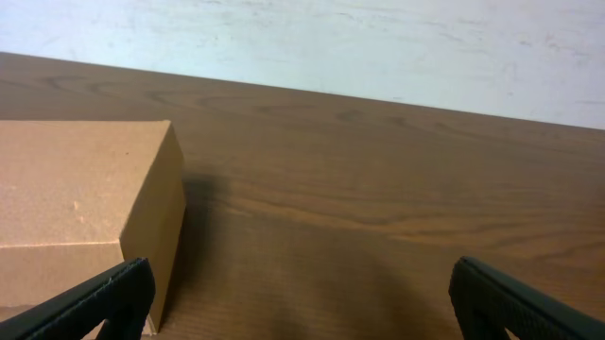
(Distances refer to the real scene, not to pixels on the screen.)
The Euclidean distance from the point at [370, 42] to the point at [340, 177] measures 26 centimeters.
Of the point at [148, 206] and the point at [370, 42], the more distant from the viewpoint is the point at [370, 42].
The z-distance from the camera to the point at [340, 177] is 38 centimeters.
Of the point at [402, 293] and the point at [603, 166], the camera is closer to the point at [402, 293].
